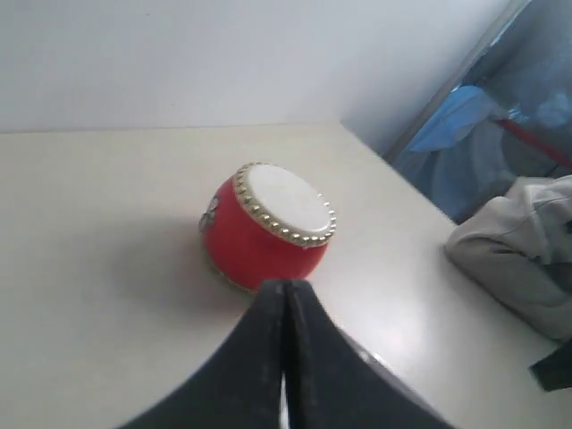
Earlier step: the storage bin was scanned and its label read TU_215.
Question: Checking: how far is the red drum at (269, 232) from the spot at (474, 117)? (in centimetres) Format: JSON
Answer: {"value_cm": 183.0}

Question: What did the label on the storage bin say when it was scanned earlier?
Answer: TU_215

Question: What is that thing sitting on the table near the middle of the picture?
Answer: It is a small red drum with a white top.

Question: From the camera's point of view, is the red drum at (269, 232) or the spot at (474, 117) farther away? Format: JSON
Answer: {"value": "spot at (474, 117)"}

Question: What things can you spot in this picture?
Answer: Drum, table, grey fabric, blue material, dark gripper fingers

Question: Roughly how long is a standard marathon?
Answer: A marathon is about 42.2 kilometres long.

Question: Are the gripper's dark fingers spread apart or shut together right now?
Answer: The gripper looks open, with its fingers spread apart.

